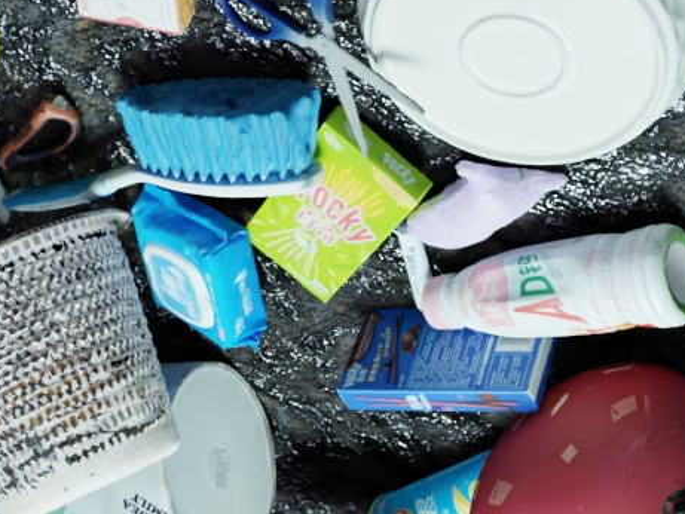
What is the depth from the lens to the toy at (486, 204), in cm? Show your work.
Opposite edges: (405, 228), (567, 177)
True size across the line of sight ≈ 11.5 cm
Size in the image = √((567 − 405)² + (228 − 177)²) = 170 px
Focal length ≈ 1360 px
Distance from the camera = focal length × true size ÷ size in the image = 1360 × 11.5 ÷ 170 = 92.0 cm
